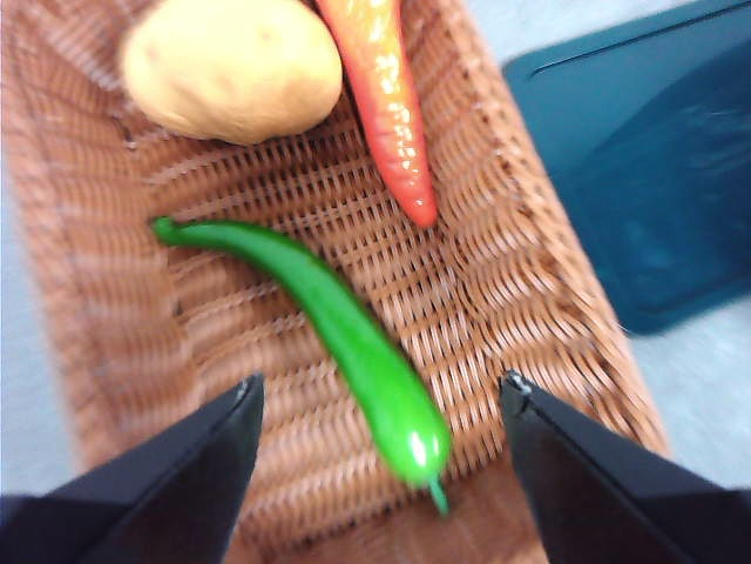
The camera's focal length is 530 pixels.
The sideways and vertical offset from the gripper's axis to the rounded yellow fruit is 0.06 m left and 0.08 m up.
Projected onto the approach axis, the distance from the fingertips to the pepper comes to 0.08 m.
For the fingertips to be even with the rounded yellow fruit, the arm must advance 0.12 m.
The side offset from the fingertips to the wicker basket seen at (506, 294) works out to 0.05 m right.
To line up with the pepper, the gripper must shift left.
